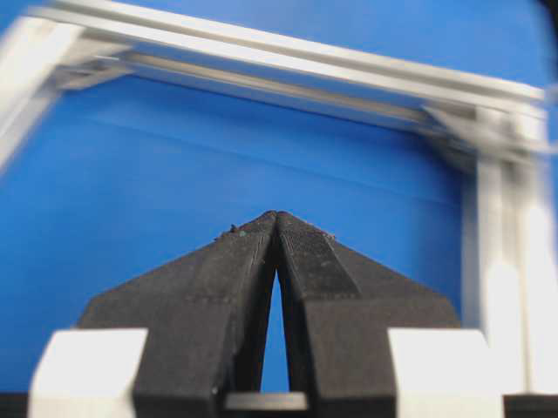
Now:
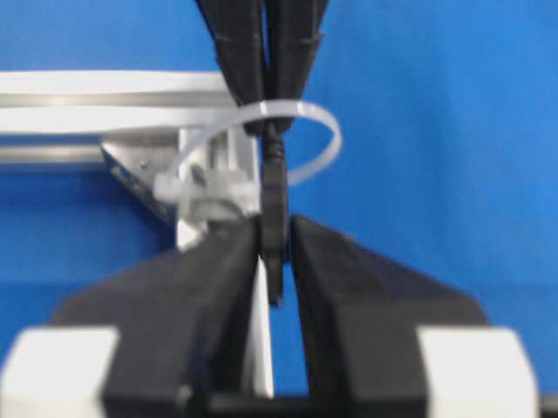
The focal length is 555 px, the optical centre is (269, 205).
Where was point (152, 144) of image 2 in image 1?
[457, 114]
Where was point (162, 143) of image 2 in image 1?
[464, 114]
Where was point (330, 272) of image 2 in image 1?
on the gripper
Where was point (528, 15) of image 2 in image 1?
out of view
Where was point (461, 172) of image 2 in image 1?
out of view
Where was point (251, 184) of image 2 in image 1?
[536, 144]
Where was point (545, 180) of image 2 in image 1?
out of view
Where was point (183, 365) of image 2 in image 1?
on the gripper
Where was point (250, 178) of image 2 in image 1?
[533, 142]
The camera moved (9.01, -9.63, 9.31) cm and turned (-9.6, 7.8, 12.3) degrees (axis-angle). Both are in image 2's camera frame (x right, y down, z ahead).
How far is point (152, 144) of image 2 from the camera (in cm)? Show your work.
Same point in image 1: (457, 114)
Lens distortion: small
With the camera's turn undone = (457, 114) rotated by (9.6, -7.8, -12.3) degrees = (350, -11)
Shift in x = 350 - 152 = 198 px
Pixels from centre = 350 - 269 = 81 px
Depth = (focal length * move right - pixels from centre * move ahead) / shift = (555 * 9.01 - 81 * 9.31) / 198 = (5000.55 - 754.11) / 198 = 4246.44 / 198 = 21.4 cm
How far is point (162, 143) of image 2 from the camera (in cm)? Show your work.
Same point in image 1: (464, 114)
Lens distortion: small
With the camera's turn undone = (464, 114) rotated by (9.6, -7.8, -12.3) degrees = (356, -12)
Shift in x = 356 - 162 = 194 px
Pixels from centre = 356 - 269 = 87 px
Depth = (focal length * move right - pixels from centre * move ahead) / shift = (555 * 9.01 - 87 * 9.31) / 194 = (5000.55 - 809.97) / 194 = 4190.58 / 194 = 21.6 cm
